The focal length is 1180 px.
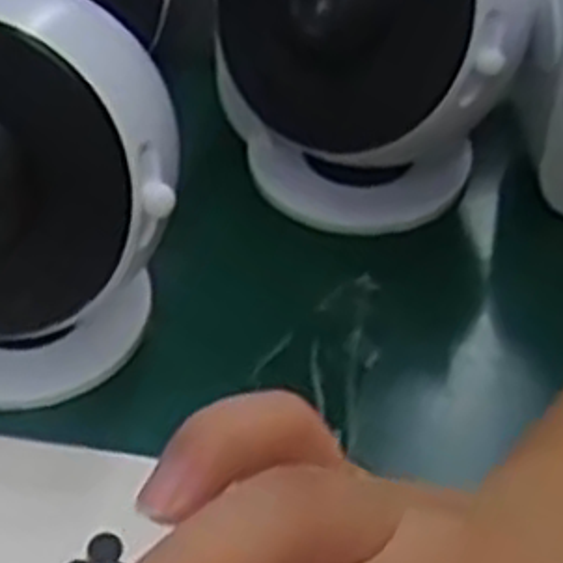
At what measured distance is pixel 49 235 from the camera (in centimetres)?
34.1

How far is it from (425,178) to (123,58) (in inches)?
5.72

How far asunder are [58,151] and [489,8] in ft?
0.479

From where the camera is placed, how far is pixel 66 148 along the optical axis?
0.330 meters

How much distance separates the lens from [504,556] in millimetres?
213

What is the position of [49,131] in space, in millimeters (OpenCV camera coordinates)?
(-65, -42, 329)

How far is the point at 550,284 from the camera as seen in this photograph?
0.426m

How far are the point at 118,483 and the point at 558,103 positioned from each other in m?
0.194

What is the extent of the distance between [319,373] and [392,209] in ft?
0.262

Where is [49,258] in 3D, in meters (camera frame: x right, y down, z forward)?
(-0.068, -0.007, 0.343)

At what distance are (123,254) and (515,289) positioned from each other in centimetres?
15.4

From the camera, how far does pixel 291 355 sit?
39.6 cm

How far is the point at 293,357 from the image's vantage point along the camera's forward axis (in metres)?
0.395

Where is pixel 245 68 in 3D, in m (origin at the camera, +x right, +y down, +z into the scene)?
(-0.013, -0.076, 0.419)

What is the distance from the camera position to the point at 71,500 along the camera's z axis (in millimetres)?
351

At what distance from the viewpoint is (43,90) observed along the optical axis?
32.3 centimetres

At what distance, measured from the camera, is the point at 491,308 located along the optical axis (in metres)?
0.420

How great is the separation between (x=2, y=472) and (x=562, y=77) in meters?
0.220
